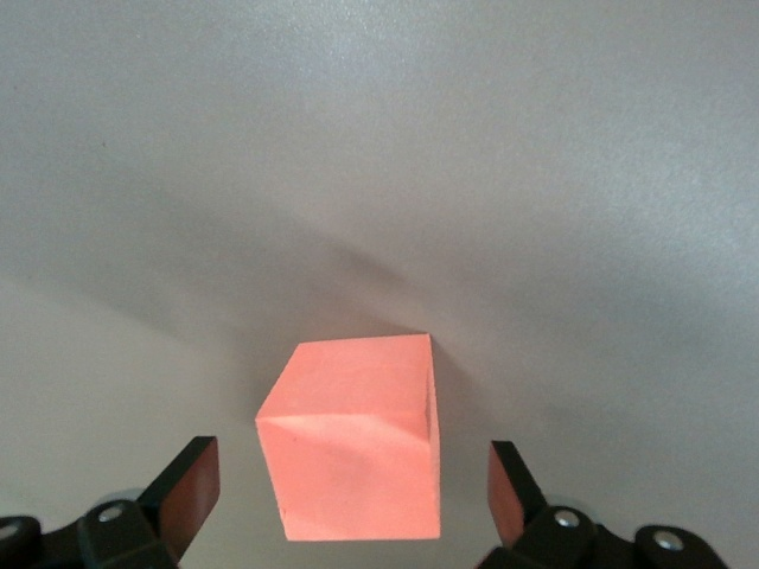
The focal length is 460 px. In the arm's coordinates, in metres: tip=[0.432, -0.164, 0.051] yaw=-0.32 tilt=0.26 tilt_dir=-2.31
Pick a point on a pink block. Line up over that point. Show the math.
Pink block: pixel (346, 421)
Where the gripper would land: (355, 460)
Error right in the picture ≈ -0.002 m
Error up in the picture ≈ 0.016 m
Picture right, in the arm's axes = (cos(yaw), sin(yaw)) = (cos(-0.32), sin(-0.32)) = (0.949, -0.315)
Picture up, in the arm's axes = (-sin(yaw), cos(yaw)) = (0.315, 0.949)
Move = error right * picture right + error up * picture up = -0.002 * (0.949, -0.315) + 0.016 * (0.315, 0.949) = (0.003, 0.016) m
Goal = tip + move = (0.432, -0.164) + (0.003, 0.016) = (0.435, -0.148) m
Distance to move = sqrt(0.003^2 + 0.016^2) = 0.016 m
Lined up to begin with (within 0.02 m)? 0.016 < 0.02, so yes
